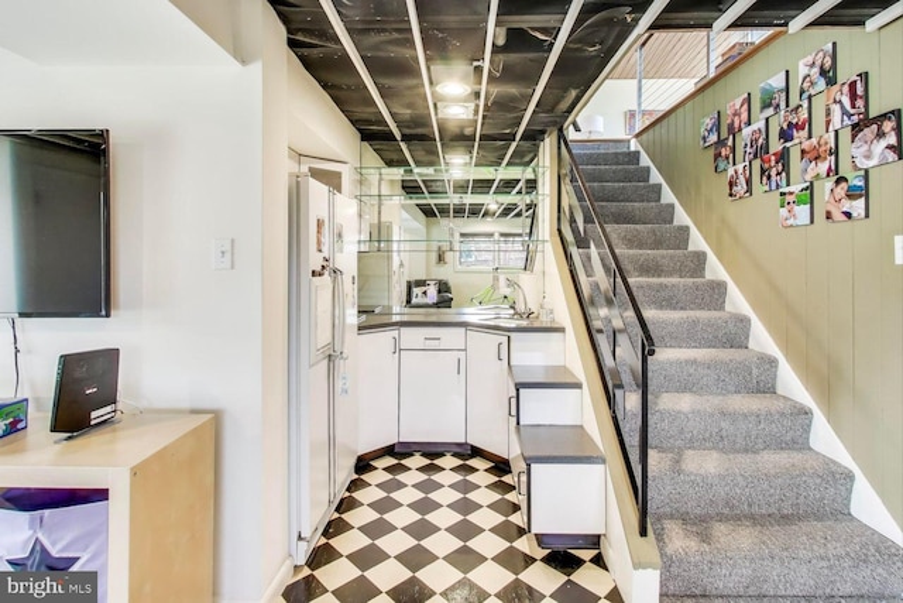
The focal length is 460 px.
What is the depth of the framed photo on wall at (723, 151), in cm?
291.8
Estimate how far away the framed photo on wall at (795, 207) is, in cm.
231.2
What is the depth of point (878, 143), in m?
1.862
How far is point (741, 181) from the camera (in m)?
2.758
